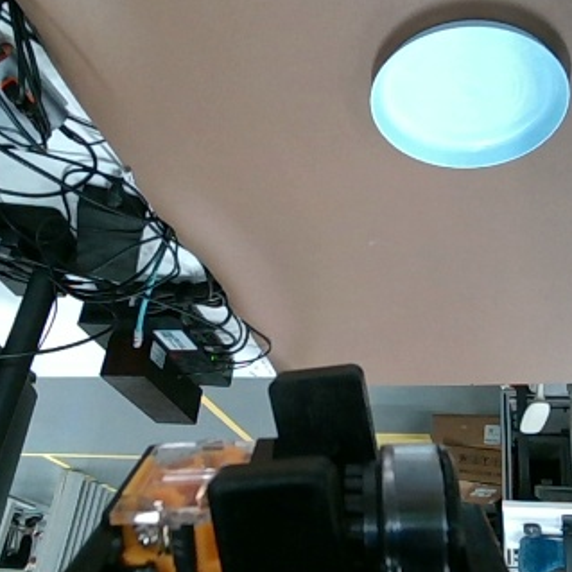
[request] Measure the width of the blue plate at [470, 94] from the image. (Unit: millimeters)
[reply] About 186mm across.
[request] Please tell me the depth of the blue plate at [470, 94] as seen from the camera. (Unit: millimeters)
[reply] Depth: 676mm.
